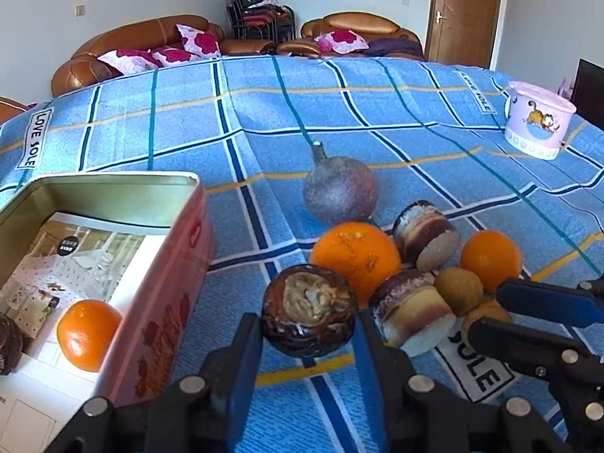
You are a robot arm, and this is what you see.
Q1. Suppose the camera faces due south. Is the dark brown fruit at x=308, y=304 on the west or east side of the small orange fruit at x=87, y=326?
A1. west

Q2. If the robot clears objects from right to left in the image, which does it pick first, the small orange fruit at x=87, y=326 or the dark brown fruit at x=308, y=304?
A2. the dark brown fruit

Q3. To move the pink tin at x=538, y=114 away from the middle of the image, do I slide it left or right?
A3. right

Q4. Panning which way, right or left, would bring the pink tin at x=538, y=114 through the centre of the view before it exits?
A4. right

